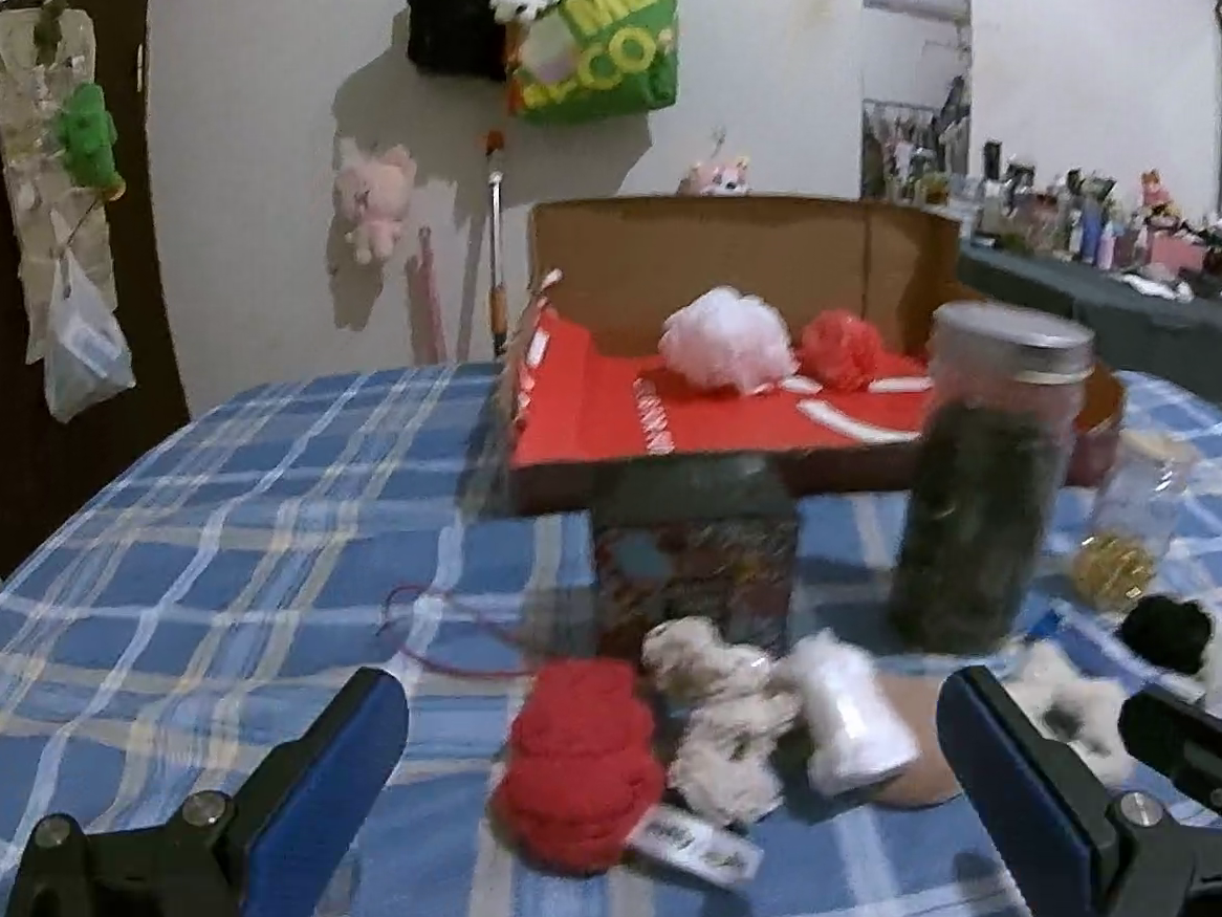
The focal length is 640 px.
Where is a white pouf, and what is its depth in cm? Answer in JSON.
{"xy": [727, 339], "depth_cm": 41.9}
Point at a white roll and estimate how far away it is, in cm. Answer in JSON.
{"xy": [852, 710], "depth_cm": 17.3}
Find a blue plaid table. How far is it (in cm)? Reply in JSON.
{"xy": [144, 580], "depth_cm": 25.6}
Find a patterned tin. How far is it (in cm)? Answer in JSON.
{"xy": [694, 557], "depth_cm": 20.3}
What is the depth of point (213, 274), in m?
1.241
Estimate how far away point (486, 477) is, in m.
0.357
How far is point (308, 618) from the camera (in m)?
0.243
